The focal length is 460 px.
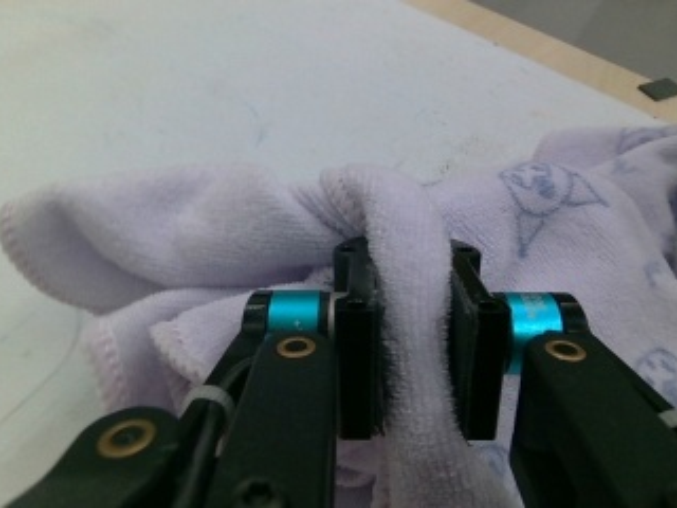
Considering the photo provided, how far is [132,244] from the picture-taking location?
117 mm

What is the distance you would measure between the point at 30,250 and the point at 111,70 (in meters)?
0.186

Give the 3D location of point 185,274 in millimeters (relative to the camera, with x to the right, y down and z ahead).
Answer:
(-39, 5, 120)

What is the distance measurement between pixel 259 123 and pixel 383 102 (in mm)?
80

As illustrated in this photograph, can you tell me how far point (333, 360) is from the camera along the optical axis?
6.7cm

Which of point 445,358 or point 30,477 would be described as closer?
point 445,358

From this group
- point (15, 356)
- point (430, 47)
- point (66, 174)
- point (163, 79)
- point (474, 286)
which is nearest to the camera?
point (474, 286)

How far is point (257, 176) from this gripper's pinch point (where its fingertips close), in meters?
0.045

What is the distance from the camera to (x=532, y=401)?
0.066 m

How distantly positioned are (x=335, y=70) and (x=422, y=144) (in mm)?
82

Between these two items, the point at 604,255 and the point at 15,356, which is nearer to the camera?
the point at 604,255

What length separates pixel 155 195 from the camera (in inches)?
4.82

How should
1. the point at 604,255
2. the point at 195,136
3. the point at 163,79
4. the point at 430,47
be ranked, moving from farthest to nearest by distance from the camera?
1. the point at 430,47
2. the point at 163,79
3. the point at 195,136
4. the point at 604,255

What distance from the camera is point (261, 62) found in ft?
0.949

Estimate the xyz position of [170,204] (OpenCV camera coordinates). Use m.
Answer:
(-0.045, -0.013, 0.124)

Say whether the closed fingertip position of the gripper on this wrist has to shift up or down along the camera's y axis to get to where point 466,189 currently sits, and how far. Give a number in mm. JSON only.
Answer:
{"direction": "up", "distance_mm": 27}

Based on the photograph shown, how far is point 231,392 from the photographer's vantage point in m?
0.068

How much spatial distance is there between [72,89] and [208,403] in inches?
9.72

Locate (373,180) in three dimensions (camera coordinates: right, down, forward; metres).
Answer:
(0.008, -0.017, 0.107)

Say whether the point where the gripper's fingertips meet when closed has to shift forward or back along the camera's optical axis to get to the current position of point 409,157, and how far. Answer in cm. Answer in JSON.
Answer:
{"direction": "forward", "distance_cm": 13.8}

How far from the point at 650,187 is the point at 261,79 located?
0.213 metres

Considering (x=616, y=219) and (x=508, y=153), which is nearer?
(x=616, y=219)

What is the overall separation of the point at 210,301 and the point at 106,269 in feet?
0.102

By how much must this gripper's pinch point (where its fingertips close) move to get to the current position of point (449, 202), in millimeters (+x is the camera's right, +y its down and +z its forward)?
(18, -22, 18)

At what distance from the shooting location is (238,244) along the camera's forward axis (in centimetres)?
11.3

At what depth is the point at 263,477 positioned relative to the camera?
0.048 meters

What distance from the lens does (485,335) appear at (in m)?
0.075
